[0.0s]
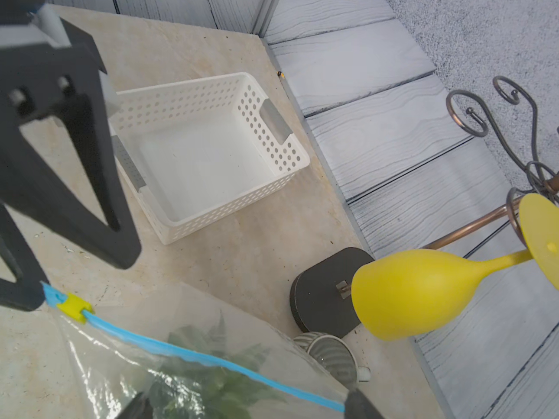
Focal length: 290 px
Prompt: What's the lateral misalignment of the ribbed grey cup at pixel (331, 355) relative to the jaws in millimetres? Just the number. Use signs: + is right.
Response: +103

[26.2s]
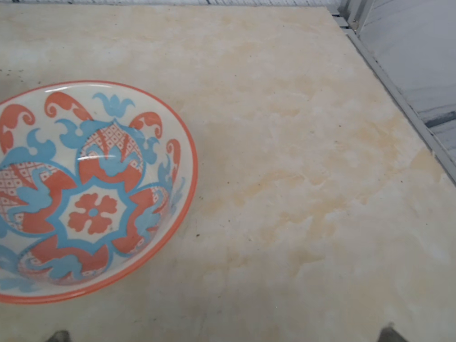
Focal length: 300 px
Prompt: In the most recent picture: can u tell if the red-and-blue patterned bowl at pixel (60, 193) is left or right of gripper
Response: left

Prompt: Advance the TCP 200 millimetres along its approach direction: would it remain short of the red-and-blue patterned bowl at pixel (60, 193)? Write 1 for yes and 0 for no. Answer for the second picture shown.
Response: 0

